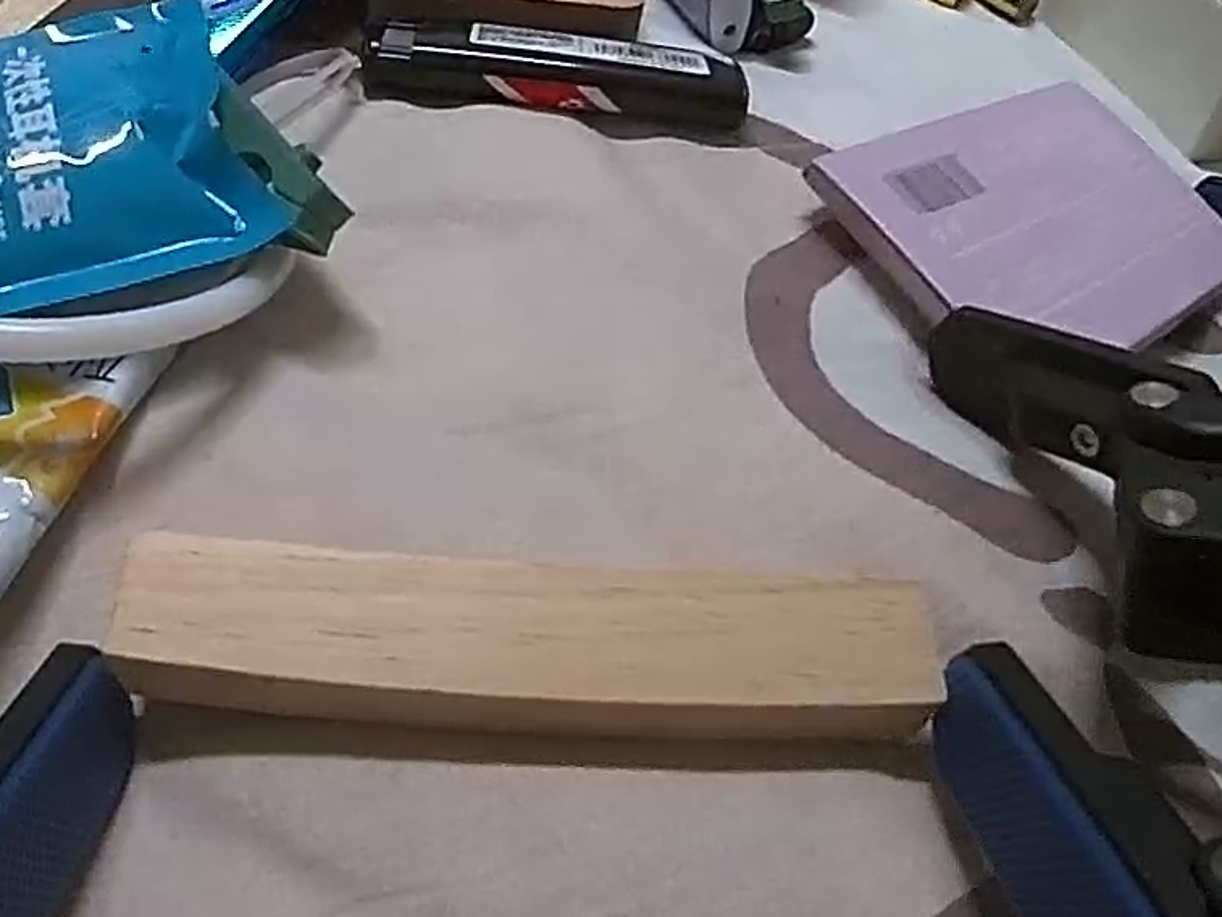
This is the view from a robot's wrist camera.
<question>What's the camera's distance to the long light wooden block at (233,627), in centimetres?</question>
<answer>10.1</answer>
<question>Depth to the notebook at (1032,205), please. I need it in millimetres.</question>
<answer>181</answer>
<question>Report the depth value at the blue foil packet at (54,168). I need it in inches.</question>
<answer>5.0</answer>
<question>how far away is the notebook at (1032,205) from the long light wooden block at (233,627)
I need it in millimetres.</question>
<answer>168</answer>
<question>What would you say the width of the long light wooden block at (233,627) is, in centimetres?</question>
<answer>1.8</answer>
